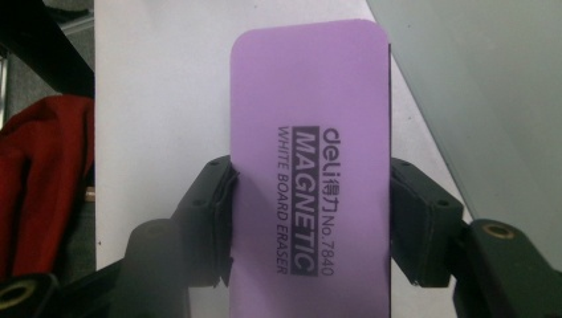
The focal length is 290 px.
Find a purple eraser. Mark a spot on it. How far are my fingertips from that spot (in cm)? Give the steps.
Where the fingertips would meet: pixel (303, 180), depth ≈ 11.2 cm
Purple eraser: pixel (310, 81), depth ≈ 8.7 cm
Forward = object depth − fingertip depth = 8.7 − 11.2 = -2.5 cm
Right of the fingertips ≈ 0.0 cm
Down from the fingertips ≈ -3.2 cm
Distance = √(forward² + right² + down²) = √((-2.5)² + 0.0² + (-3.2)²) = 4.1 cm
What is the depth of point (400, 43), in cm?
16.2
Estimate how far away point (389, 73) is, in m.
0.082
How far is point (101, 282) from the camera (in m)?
0.063
